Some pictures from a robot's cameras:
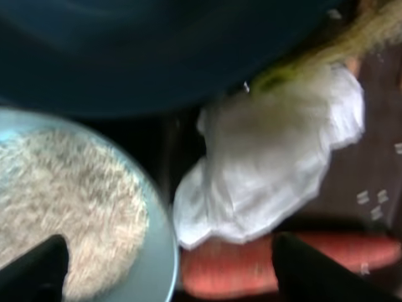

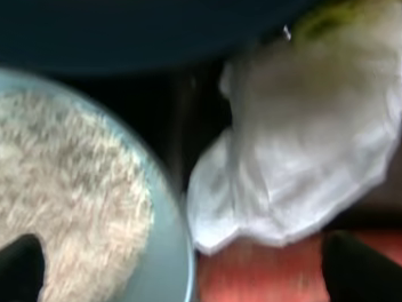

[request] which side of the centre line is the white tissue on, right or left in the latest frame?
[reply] right
